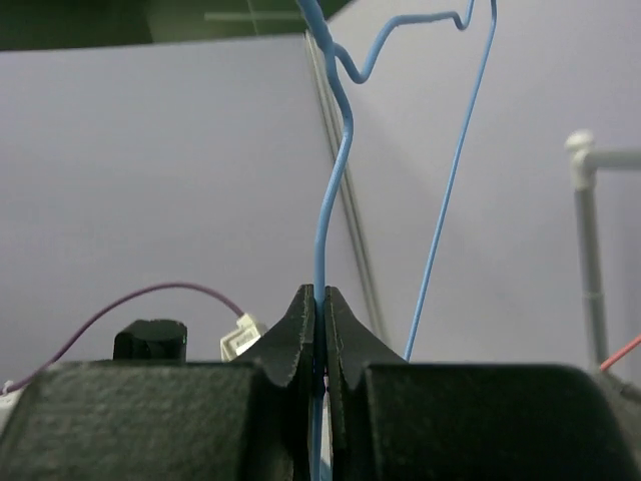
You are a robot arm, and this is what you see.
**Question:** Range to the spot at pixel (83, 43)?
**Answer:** Depth: 249.0 cm.

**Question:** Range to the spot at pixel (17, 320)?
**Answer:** Depth: 70.0 cm.

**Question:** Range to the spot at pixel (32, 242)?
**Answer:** Depth: 71.2 cm.

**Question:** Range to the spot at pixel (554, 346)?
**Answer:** Depth: 71.9 cm.

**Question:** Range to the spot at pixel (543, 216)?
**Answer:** Depth: 66.3 cm.

